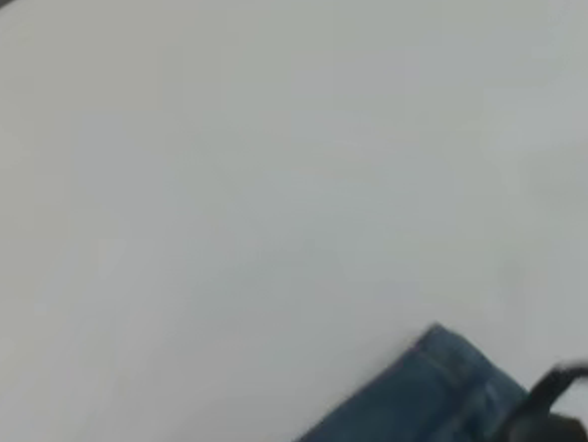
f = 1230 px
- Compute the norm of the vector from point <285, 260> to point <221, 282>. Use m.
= 0.027
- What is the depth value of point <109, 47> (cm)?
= 53.5
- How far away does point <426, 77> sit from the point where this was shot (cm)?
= 54.4
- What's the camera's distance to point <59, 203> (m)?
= 0.489
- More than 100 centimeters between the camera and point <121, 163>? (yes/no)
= No
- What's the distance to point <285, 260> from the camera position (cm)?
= 48.4
